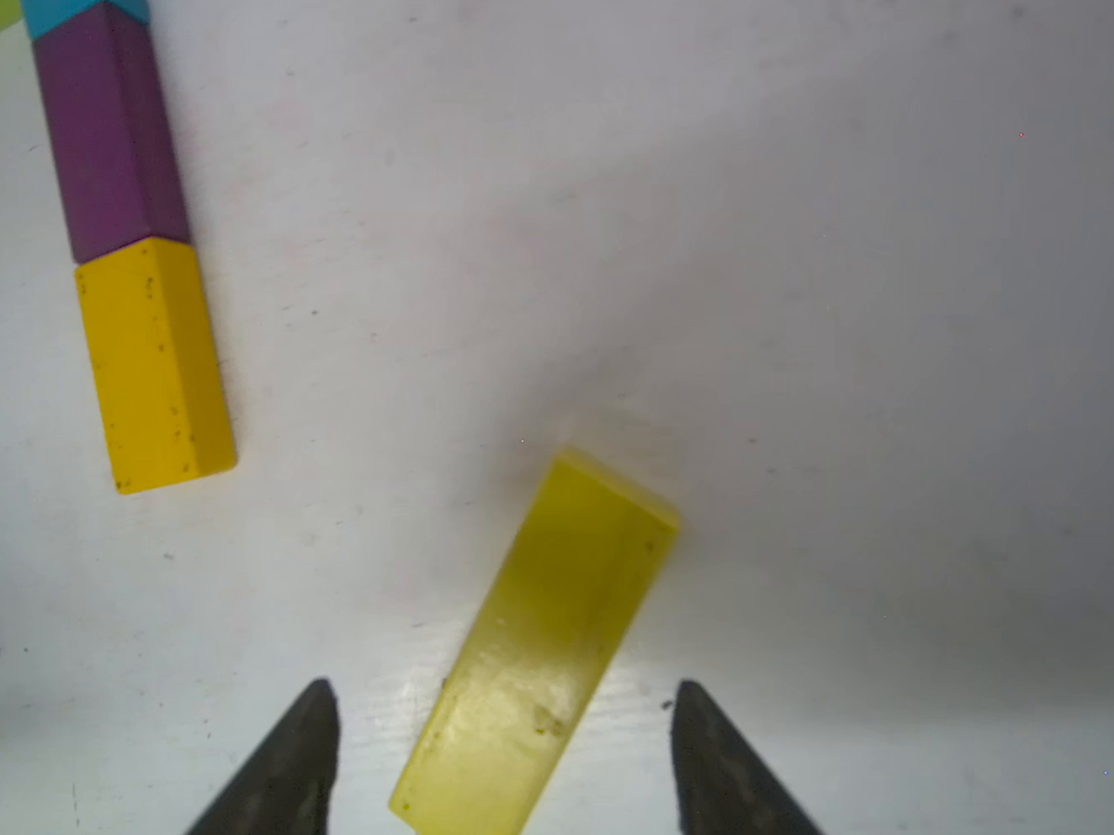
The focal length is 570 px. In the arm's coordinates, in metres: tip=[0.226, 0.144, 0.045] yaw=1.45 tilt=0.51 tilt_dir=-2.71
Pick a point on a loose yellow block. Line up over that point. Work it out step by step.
Loose yellow block: at (583, 568)
Where the gripper would land: (533, 636)
Gap right in the image ~ 0.010 m
Gap up in the image ~ 0.014 m
Image right, in the arm's axes = (cos(yaw), sin(yaw)) = (cos(1.45), sin(1.45)) = (0.121, 0.993)
Image up, in the arm's axes = (-sin(yaw), cos(yaw)) = (-0.993, 0.121)
Move = gap right * image right + gap up * image up = 0.010 * (0.121, 0.993) + 0.014 * (-0.993, 0.121) = (-0.013, 0.012) m
Goal = tip + move = (0.226, 0.144) + (-0.013, 0.012) = (0.213, 0.156) m
Distance to move = sqrt((-0.013)**2 + 0.012**2) = 0.018 m
Lined up to begin with (within 0.02 m)? 0.018 < 0.02, so yes
